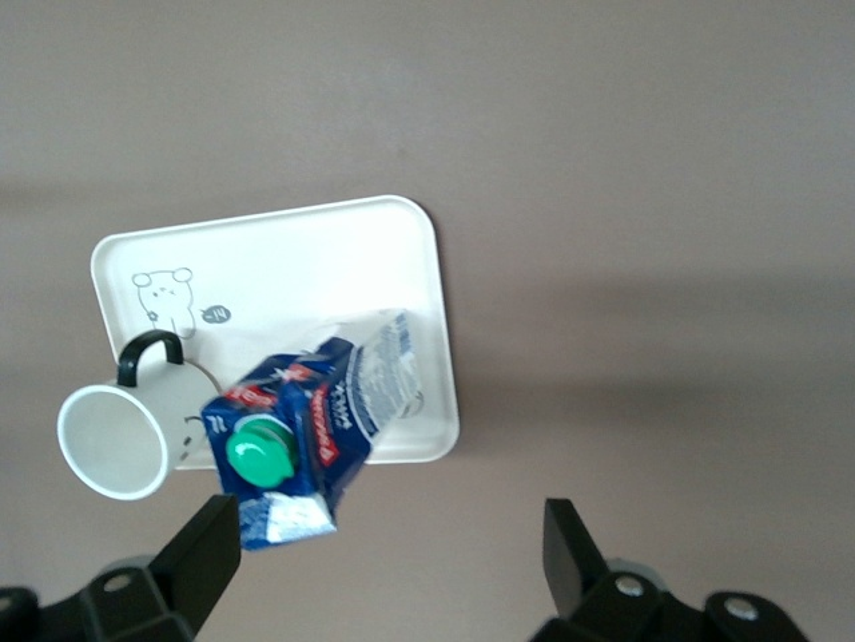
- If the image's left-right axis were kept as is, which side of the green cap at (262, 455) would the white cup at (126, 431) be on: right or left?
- left
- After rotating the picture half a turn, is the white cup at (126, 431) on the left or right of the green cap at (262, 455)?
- right
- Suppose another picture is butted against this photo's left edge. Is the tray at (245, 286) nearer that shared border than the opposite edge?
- yes
